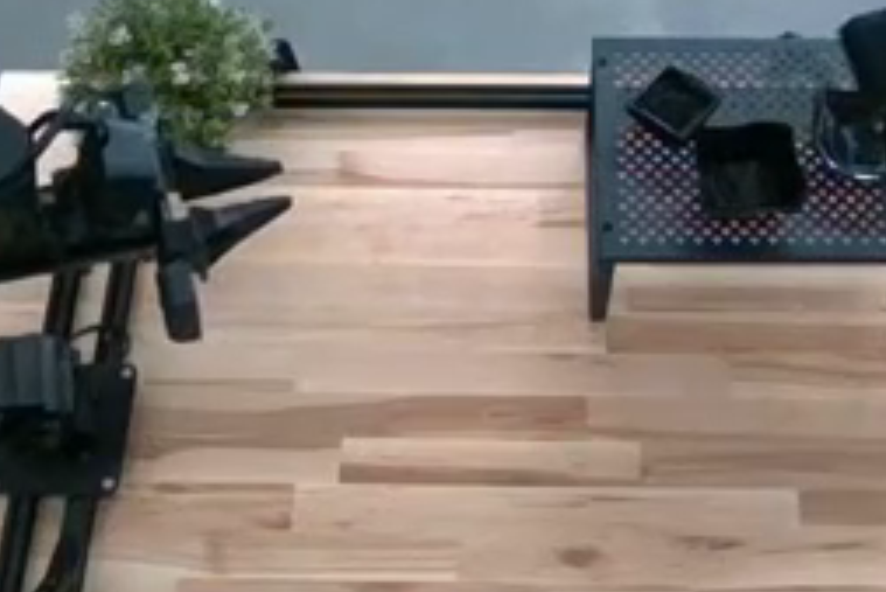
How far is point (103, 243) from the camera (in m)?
0.714
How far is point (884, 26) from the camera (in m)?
0.738
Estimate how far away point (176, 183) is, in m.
0.771
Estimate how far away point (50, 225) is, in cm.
69.8
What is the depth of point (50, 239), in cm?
70.0
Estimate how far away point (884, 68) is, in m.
0.731
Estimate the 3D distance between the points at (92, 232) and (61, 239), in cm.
2.1
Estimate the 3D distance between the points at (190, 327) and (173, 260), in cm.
4.4
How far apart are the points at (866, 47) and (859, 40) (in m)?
0.007
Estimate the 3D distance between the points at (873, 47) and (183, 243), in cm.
46.6
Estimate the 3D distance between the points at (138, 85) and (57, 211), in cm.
10.6
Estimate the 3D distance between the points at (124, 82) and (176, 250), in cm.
12.9
